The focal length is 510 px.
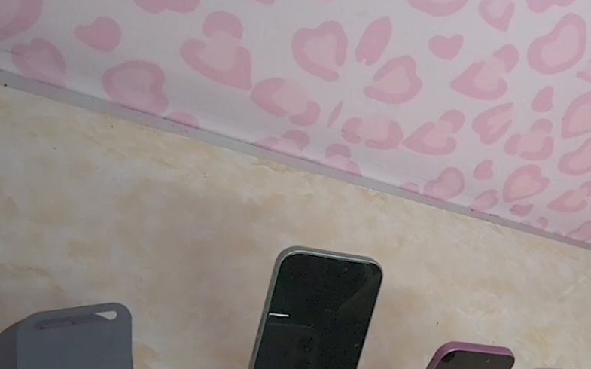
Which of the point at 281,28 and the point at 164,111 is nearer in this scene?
the point at 281,28

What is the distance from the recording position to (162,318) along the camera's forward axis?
44.3 centimetres

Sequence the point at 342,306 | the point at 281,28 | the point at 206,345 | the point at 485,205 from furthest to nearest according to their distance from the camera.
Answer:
the point at 485,205
the point at 281,28
the point at 206,345
the point at 342,306

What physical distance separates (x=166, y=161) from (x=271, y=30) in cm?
15.5

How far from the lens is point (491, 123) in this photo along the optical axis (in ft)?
1.999

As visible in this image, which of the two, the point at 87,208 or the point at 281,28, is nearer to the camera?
the point at 87,208

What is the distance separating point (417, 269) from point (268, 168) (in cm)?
19.8

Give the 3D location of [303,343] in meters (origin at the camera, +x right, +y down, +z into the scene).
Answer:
(0.007, 0.094, 0.326)

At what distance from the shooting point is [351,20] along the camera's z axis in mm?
522

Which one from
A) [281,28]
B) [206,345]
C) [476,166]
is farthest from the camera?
[476,166]

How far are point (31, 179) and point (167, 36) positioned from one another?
0.541 feet

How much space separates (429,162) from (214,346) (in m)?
0.356

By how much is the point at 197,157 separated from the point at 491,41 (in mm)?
328

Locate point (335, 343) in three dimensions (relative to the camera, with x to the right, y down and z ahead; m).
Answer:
(0.027, 0.097, 0.332)

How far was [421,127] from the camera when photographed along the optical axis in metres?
0.612

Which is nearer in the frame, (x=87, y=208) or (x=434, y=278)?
(x=87, y=208)

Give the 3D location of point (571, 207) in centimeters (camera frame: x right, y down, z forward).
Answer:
(43.6, 3.1, 72.2)

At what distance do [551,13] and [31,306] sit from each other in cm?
52.5

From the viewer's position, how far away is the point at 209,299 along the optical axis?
1.528 ft

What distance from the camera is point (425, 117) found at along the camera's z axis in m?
0.602

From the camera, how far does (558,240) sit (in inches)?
28.58

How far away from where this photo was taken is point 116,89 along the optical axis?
0.582m

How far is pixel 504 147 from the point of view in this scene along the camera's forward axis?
636 millimetres
